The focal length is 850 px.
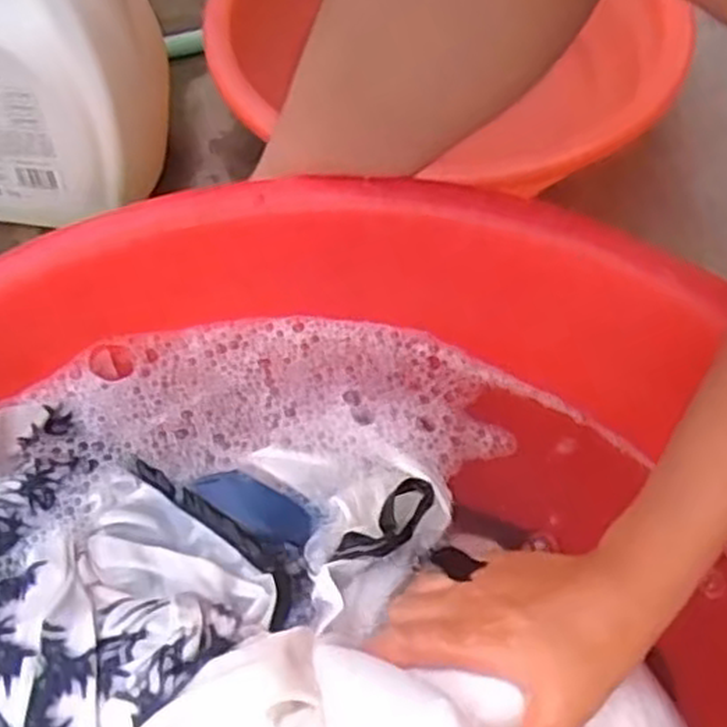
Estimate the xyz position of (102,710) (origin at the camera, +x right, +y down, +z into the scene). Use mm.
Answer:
(-109, 145, 353)

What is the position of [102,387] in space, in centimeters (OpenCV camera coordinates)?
(-14.8, 1.4, 47.6)

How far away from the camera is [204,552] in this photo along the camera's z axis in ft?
1.42

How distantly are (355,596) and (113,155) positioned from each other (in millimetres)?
414

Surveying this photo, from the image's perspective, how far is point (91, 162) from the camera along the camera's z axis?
0.65 metres

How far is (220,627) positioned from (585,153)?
0.38 meters

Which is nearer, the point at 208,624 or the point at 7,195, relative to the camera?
the point at 208,624

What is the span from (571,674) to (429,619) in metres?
0.07

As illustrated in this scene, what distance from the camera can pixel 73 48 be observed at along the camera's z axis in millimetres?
588

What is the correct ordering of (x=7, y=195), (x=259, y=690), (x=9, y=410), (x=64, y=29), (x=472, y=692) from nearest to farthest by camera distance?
(x=259, y=690), (x=472, y=692), (x=9, y=410), (x=64, y=29), (x=7, y=195)

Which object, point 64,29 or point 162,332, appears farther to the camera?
point 64,29

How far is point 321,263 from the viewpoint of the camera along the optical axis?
0.48 m

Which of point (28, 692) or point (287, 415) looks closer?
point (28, 692)

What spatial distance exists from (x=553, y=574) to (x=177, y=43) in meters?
0.63

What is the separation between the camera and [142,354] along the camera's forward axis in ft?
1.60

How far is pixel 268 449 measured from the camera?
46.5cm

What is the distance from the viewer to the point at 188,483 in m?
0.45

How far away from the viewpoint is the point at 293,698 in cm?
35.6

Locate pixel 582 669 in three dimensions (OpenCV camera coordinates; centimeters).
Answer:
(9.5, 13.3, 37.9)

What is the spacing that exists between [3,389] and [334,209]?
0.680ft

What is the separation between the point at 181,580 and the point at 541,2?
0.30m

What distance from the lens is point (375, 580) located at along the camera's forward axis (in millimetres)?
433

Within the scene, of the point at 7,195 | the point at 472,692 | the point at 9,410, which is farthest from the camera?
the point at 7,195
